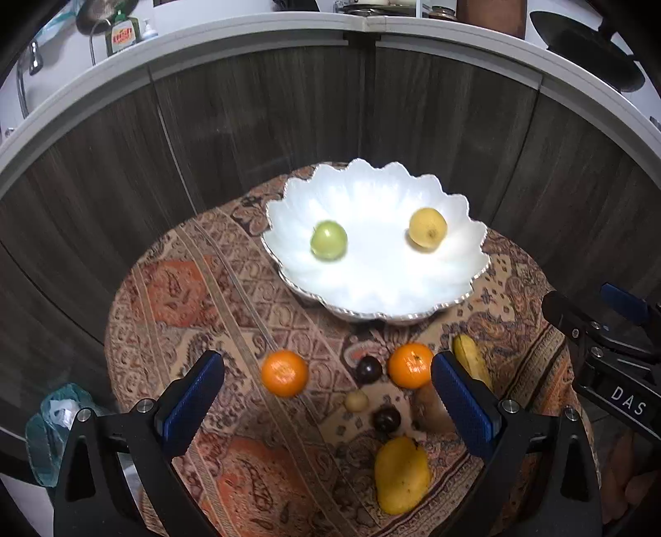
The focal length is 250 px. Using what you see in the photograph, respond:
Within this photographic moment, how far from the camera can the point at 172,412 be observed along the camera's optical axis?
6.2cm

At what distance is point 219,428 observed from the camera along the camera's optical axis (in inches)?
8.14

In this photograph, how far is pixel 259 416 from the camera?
218 millimetres

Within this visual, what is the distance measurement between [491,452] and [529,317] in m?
0.323

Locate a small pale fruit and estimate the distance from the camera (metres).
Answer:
(356,401), 0.215 metres

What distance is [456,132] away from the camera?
370 mm

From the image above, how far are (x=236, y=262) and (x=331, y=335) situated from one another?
169mm

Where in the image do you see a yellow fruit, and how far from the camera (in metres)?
[428,228], 0.298 metres

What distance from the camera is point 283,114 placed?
42.1 centimetres

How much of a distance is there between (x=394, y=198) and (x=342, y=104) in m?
0.303

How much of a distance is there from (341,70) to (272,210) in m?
0.392

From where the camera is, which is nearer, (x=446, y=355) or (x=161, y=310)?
(x=446, y=355)

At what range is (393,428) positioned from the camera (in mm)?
198

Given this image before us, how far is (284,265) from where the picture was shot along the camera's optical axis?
268mm

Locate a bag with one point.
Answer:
(50, 421)

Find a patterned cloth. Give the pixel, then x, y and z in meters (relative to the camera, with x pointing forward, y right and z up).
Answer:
(198, 298), at (0.303, -0.169, -0.023)

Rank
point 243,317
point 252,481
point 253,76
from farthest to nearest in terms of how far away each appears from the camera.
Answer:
point 253,76, point 243,317, point 252,481

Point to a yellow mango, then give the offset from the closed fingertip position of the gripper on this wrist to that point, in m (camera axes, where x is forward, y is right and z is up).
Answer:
(402, 475), offset (0.025, 0.061, -0.125)

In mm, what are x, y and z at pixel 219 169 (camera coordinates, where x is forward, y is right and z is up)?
(421, -206, 212)

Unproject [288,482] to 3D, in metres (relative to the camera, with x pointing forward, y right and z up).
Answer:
(0.178, -0.036, -0.186)

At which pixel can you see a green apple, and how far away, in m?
[329, 241], 0.307 m

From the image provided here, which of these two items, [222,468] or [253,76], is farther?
[253,76]

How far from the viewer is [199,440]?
19.6 cm
